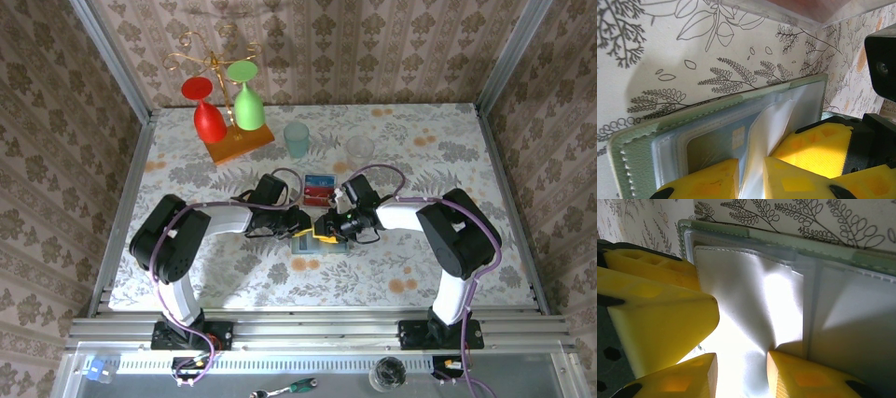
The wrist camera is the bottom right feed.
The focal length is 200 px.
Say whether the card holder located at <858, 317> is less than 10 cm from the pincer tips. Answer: Yes.
